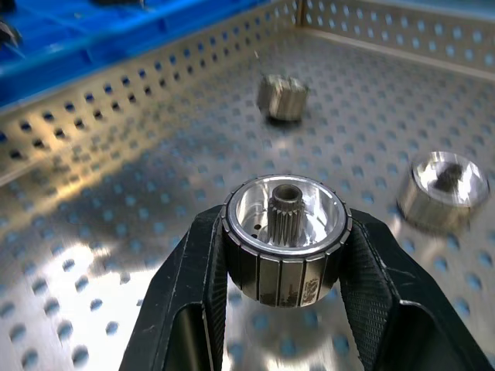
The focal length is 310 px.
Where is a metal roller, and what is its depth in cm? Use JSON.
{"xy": [288, 226], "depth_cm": 8.0}
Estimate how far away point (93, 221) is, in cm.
17.9
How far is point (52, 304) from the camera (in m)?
0.145
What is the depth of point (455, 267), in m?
0.143
